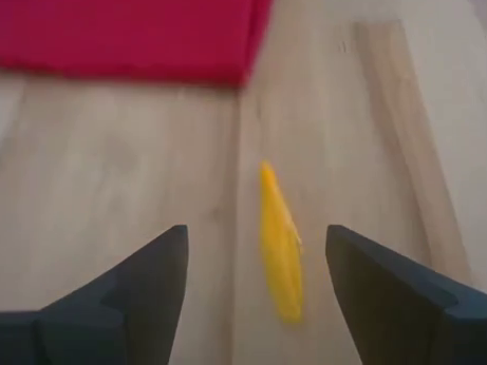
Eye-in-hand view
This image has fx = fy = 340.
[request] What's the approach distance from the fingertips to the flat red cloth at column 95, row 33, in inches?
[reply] 5.6 inches.
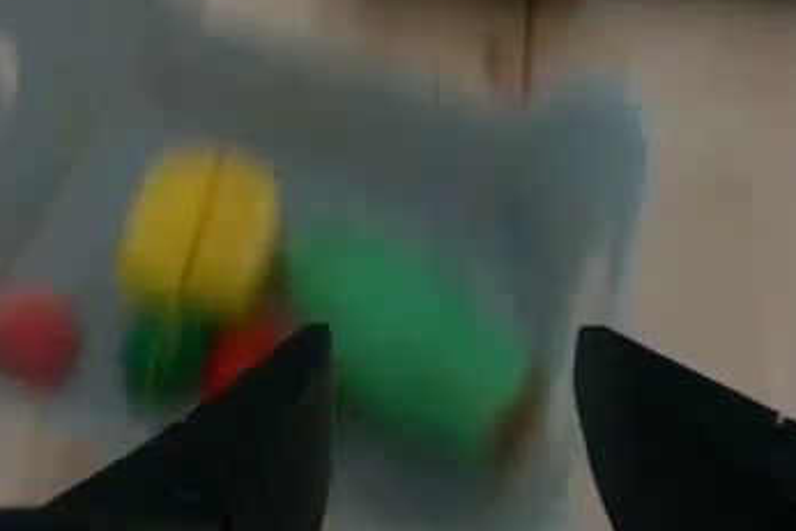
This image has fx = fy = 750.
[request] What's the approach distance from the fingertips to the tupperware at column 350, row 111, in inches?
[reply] 6.4 inches.
